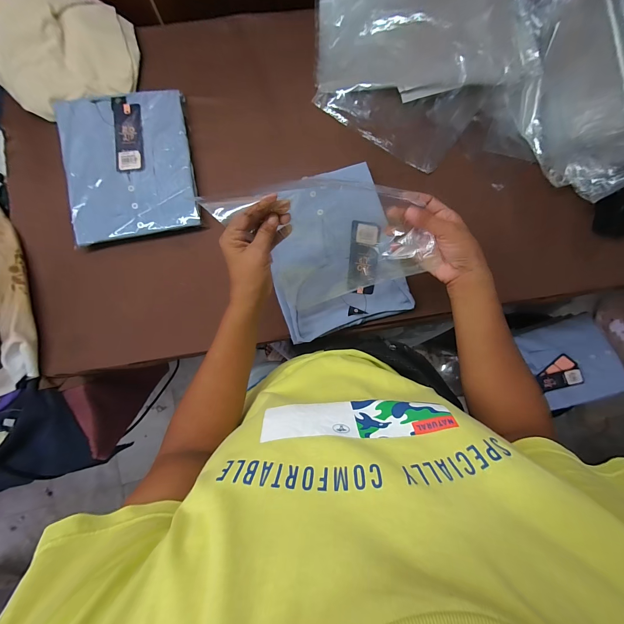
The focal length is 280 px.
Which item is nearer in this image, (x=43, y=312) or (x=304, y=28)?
(x=43, y=312)

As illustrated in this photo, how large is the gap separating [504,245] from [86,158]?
77.7cm

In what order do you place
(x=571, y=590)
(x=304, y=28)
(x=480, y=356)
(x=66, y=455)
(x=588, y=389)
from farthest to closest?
(x=588, y=389) > (x=304, y=28) > (x=66, y=455) > (x=480, y=356) > (x=571, y=590)

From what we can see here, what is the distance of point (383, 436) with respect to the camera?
216 mm

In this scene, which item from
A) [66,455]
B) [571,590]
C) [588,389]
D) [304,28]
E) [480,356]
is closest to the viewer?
[571,590]

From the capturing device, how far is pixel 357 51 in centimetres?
53.0

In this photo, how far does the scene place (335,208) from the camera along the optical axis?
48.6cm

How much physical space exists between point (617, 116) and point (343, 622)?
30.13 inches

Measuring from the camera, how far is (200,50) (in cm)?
55.4

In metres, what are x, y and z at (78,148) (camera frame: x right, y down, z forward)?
(-0.411, -0.288, 0.495)

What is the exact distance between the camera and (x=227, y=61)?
55.5cm

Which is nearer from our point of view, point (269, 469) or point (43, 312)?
point (269, 469)

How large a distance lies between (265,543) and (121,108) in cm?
67.3

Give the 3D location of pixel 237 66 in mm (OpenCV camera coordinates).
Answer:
(-147, -484, 554)

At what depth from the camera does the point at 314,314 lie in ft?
1.576

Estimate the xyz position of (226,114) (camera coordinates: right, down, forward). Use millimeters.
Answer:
(-164, -380, 539)

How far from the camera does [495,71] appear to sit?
19.57 inches

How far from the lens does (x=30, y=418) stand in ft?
1.592

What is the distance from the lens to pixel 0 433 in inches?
19.82

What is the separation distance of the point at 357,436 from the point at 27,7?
2.708 feet

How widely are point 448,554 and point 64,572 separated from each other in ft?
0.717

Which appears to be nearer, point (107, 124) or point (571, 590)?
point (571, 590)

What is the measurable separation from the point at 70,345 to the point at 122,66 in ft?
1.714
